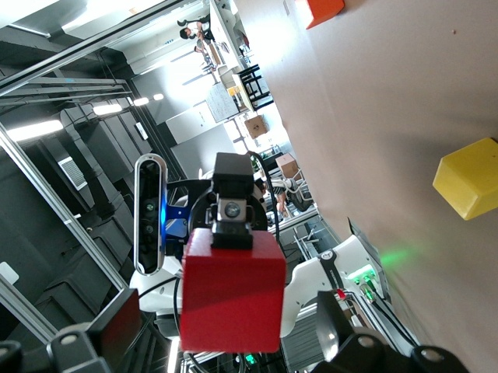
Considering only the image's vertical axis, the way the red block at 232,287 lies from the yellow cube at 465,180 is down.
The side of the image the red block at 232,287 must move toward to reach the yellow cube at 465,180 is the right.
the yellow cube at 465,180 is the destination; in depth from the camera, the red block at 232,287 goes farther
